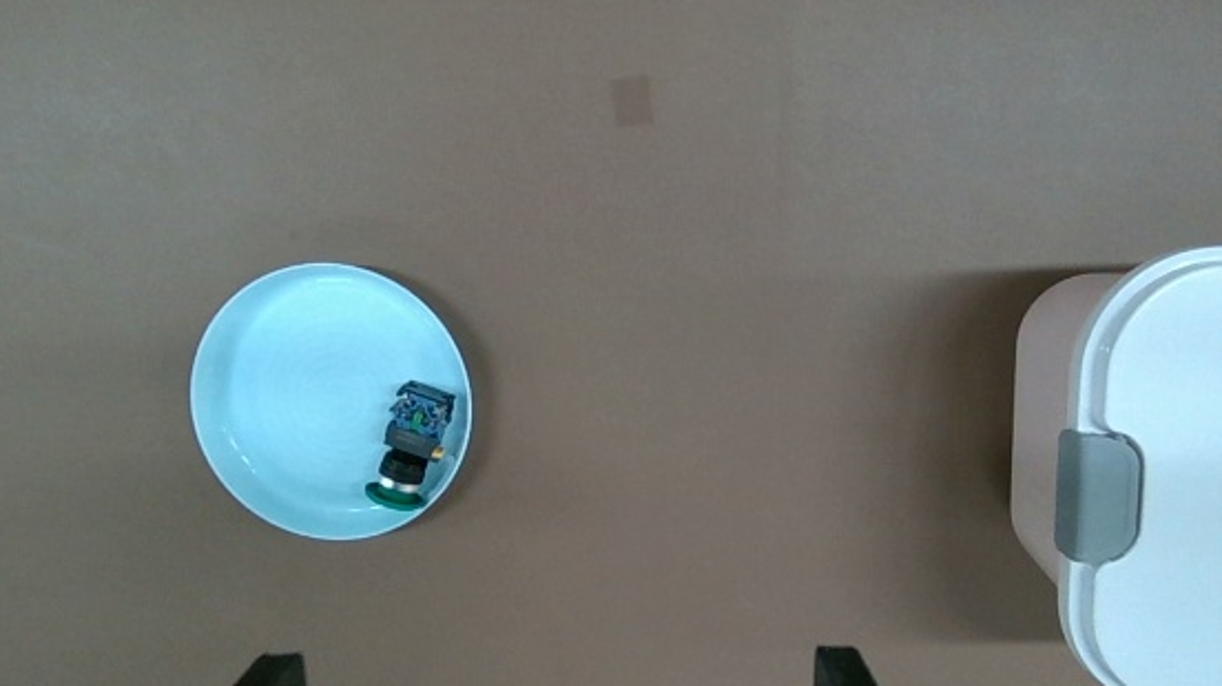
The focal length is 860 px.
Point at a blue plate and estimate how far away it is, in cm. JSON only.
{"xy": [306, 355], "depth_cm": 56.7}
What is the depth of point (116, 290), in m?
0.57
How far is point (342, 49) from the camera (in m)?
0.54
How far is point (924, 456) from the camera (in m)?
0.57
